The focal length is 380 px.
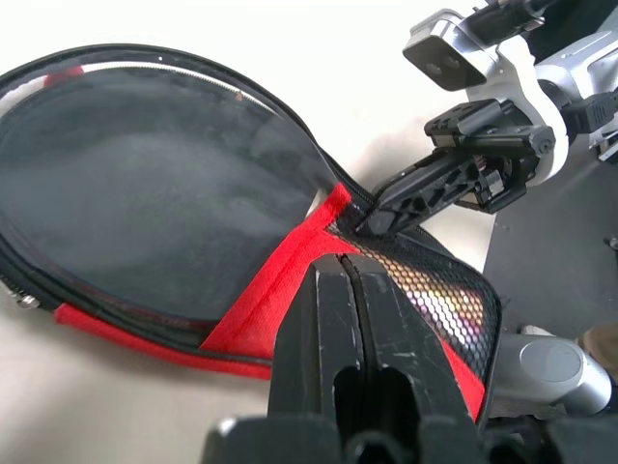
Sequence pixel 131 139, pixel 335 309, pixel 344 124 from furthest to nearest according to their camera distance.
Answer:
1. pixel 344 124
2. pixel 131 139
3. pixel 335 309

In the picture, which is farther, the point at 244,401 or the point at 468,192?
the point at 468,192

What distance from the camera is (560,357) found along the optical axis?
429 millimetres

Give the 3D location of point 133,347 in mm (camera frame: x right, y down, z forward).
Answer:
(-67, 44, 144)

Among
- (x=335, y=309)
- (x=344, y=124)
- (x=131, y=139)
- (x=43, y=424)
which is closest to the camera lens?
(x=335, y=309)

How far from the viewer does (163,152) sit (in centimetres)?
17.8

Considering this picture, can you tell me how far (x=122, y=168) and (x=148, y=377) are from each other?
0.290ft

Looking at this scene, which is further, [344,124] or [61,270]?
[344,124]

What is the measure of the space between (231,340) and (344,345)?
0.100 m

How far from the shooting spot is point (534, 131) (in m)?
0.177

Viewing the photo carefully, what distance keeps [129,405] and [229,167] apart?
4.43 inches

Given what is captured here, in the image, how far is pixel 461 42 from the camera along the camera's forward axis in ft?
0.633

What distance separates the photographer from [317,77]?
31.9 centimetres

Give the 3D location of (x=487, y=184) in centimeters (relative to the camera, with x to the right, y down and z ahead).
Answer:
(9.9, -2.7, 21.0)

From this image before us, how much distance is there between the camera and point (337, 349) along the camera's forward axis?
0.061 m

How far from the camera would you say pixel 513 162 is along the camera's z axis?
0.204m

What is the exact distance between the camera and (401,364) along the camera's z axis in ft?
0.194

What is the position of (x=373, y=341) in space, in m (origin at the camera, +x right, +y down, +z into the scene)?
(0.011, 0.018, 0.062)

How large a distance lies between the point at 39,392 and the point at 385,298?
13.4 cm

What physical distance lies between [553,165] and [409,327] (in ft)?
0.596

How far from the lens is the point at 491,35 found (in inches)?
7.40

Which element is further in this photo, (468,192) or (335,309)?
(468,192)

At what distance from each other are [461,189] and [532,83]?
0.210 ft
